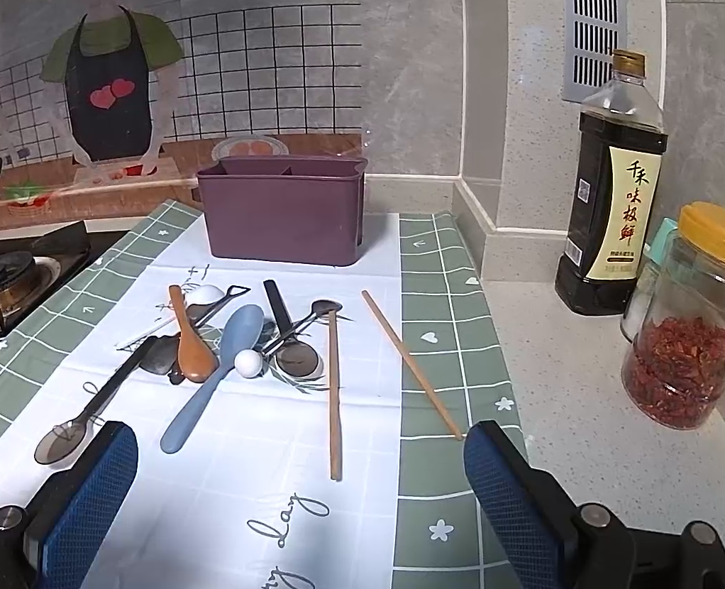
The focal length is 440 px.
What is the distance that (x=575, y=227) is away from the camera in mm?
407

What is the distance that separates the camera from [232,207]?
47.5cm

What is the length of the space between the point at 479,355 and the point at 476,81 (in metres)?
0.360

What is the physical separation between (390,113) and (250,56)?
0.711 feet

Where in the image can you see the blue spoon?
(216,377)

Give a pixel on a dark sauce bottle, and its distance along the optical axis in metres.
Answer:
(613, 199), 0.354 metres

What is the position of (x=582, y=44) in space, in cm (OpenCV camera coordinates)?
(23.3, -25.1, 35.3)

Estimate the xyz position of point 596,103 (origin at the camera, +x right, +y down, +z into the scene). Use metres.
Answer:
(0.228, -0.179, 0.345)

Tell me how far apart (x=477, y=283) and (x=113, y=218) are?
1.926ft

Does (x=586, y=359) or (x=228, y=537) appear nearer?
(x=228, y=537)

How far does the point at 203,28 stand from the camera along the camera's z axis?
514mm

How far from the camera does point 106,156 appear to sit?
60.8 cm

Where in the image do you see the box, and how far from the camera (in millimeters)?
(287, 208), 466 millimeters

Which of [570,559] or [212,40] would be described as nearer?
[570,559]

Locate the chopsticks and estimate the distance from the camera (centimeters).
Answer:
(334, 389), 32.1 centimeters

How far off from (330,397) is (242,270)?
22.6 centimetres

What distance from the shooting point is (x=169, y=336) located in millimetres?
374

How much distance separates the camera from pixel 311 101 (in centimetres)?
57.8

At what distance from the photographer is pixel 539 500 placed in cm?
7.7

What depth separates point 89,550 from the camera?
0.224 ft

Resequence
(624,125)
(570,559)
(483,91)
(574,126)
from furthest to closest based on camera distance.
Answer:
(483,91) > (574,126) > (624,125) > (570,559)
